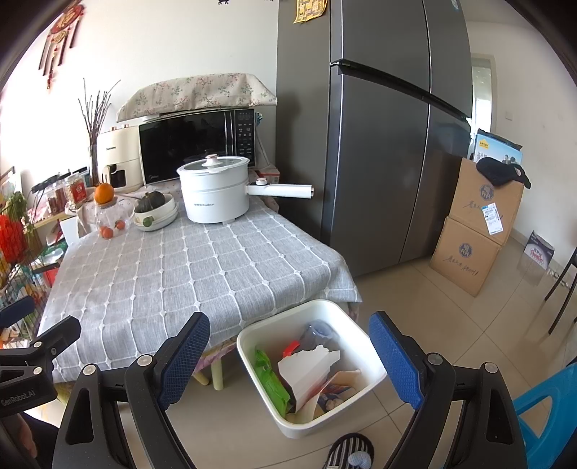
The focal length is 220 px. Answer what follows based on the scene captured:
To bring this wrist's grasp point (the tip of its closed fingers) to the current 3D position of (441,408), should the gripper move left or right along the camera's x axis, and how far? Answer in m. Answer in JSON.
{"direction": "right", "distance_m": 0.046}

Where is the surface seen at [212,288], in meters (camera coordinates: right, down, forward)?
(-0.156, 0.070, 0.427)

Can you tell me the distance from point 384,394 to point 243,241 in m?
0.598

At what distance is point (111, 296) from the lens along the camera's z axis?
374 millimetres

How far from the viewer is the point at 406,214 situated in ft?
2.715

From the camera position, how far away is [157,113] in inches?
22.10

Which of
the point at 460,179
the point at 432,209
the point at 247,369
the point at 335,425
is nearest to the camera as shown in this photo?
the point at 247,369

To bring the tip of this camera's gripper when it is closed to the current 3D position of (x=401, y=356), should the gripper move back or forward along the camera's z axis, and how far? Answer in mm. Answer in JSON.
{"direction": "back", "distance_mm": 56}

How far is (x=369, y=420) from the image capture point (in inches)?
17.44

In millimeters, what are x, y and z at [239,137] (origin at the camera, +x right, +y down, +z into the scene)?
(-191, -439, 746)

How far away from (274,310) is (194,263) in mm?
227

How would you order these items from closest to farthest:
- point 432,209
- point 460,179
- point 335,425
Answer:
point 335,425
point 460,179
point 432,209

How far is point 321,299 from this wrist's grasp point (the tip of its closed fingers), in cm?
35.7

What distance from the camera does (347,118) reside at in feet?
1.755

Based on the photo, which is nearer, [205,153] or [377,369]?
[377,369]

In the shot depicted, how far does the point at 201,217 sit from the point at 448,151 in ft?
3.478

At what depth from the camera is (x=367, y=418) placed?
1.476 feet

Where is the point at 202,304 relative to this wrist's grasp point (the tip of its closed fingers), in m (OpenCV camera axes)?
(-0.164, 0.059, 0.257)

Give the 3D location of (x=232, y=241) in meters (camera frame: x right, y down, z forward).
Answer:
(-0.156, -0.032, 0.585)

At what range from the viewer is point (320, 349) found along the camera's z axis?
0.437m

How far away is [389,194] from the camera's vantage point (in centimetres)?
73.5

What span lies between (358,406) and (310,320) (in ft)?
0.994

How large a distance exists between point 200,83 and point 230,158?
0.321m

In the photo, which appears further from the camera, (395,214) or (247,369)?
(395,214)

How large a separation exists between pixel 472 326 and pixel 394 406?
53.9 centimetres

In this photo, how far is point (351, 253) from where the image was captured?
81.0cm

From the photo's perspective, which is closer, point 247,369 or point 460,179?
point 247,369
